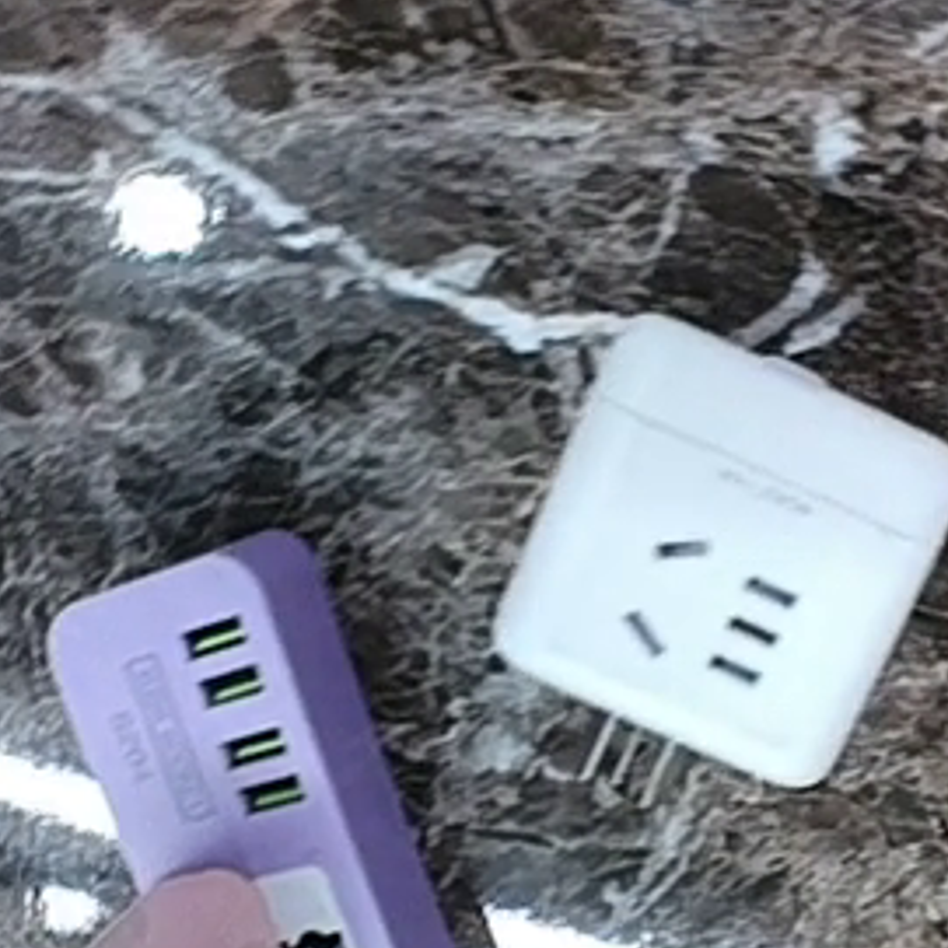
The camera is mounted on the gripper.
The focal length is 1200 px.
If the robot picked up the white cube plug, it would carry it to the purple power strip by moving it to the left in the frame.
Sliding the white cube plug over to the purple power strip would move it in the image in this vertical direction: down.
